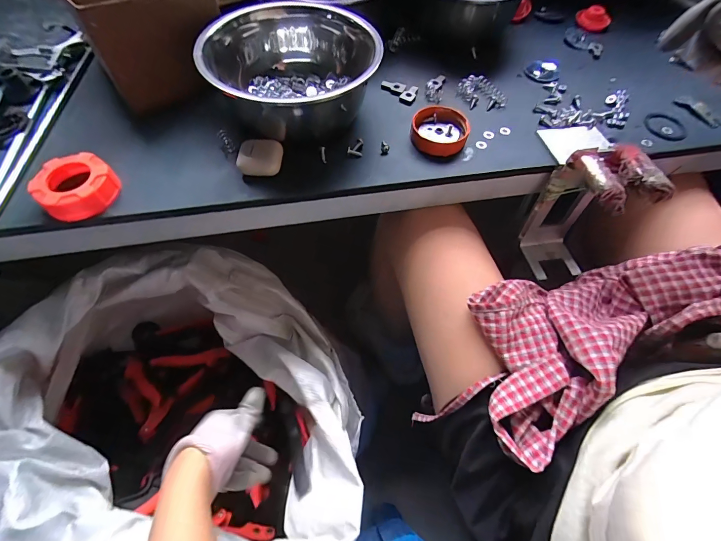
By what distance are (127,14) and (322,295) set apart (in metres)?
0.575

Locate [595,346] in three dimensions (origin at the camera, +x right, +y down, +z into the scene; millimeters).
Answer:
(213, 69, 311)

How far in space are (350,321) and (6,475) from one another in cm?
58.1

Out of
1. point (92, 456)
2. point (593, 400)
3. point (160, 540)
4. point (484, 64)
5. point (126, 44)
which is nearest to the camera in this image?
point (160, 540)

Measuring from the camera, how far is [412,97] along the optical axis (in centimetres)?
43.5

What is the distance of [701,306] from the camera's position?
1.061ft

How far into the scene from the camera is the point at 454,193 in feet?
1.310

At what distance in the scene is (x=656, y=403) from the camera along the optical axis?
29.5 centimetres

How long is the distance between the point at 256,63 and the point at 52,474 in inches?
19.78

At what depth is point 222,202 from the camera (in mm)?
342

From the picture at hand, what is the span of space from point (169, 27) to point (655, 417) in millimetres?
571

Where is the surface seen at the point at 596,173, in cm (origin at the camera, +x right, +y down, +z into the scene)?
(23.1, -9.5, 33.5)

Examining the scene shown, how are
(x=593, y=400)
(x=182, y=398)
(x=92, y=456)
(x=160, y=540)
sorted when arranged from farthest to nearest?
(x=182, y=398) → (x=92, y=456) → (x=593, y=400) → (x=160, y=540)

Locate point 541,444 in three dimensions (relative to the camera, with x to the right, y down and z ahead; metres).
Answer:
(0.168, 0.161, 0.317)

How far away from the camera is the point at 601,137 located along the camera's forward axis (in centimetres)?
40.6

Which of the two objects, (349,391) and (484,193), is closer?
(484,193)

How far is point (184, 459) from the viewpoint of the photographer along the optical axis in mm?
309

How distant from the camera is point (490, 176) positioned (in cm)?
38.4

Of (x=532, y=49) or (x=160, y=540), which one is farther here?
(x=532, y=49)

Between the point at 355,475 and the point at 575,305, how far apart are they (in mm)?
300

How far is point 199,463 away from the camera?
304 millimetres

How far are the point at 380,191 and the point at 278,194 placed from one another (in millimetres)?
108
